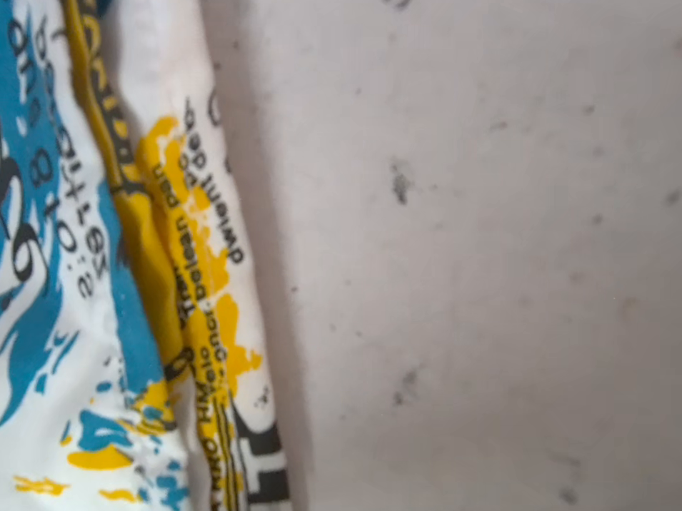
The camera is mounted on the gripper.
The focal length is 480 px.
How far off is the hem at pixel (x=237, y=482) from whoever took this picture? Roughly is fine. Tell me briefly.
Roughly 3 inches.
From the camera, how far is point (x=642, y=105)? Roughly is fine. Answer in a sentence.
Point (x=642, y=105) sits about 3 inches away.
Camera distance of point (x=590, y=227)? Roughly is fine. Answer in a sentence.
Its depth is about 3 inches.
Please tell me the depth of point (x=373, y=249) as seen from the camera. Roughly is fine. Tell me briefly.
About 3 inches.
